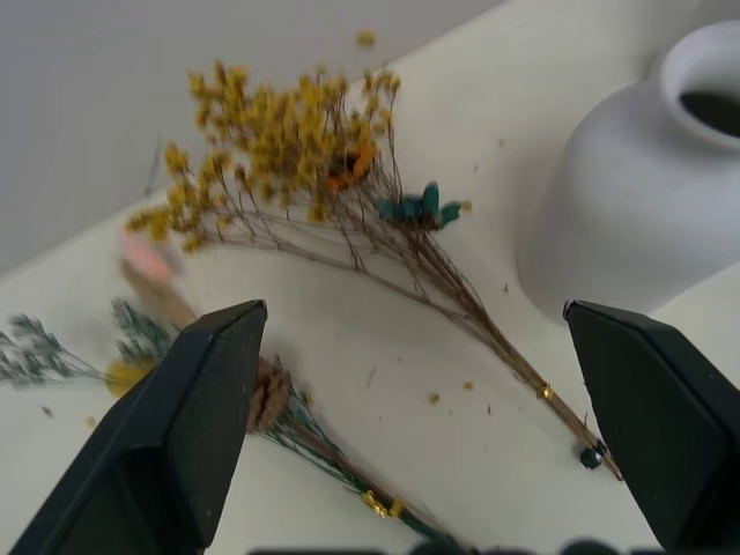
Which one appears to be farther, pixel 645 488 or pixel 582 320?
pixel 582 320

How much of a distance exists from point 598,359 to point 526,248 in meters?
0.159

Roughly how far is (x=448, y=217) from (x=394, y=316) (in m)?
0.062

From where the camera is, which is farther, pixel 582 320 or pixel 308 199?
pixel 308 199

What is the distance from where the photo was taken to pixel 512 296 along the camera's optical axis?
25.5 centimetres

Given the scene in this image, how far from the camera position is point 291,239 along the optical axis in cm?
27.7

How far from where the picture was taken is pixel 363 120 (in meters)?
0.285

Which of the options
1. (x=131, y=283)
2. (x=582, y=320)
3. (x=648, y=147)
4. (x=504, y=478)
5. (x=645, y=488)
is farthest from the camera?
(x=131, y=283)

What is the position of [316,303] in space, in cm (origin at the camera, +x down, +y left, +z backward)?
(1.4, 3.1, -26.5)

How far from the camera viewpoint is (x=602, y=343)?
0.089 meters

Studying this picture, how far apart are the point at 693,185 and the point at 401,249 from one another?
0.150 metres

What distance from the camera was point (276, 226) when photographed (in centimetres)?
28.0

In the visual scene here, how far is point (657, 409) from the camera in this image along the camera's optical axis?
7.2 centimetres

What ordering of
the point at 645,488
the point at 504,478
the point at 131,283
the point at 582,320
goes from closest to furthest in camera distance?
the point at 645,488 < the point at 582,320 < the point at 504,478 < the point at 131,283

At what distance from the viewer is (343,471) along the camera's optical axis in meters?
0.230

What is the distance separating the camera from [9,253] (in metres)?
0.293

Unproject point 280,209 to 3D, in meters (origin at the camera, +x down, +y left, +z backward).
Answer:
(-0.043, 0.055, -0.282)

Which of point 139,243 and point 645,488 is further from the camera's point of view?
point 139,243

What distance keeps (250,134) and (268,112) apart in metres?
0.020

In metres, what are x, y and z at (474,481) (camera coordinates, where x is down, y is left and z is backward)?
(0.100, -0.052, -0.223)

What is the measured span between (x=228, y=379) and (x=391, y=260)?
192mm

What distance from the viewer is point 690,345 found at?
74 millimetres

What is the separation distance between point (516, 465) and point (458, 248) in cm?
12.0
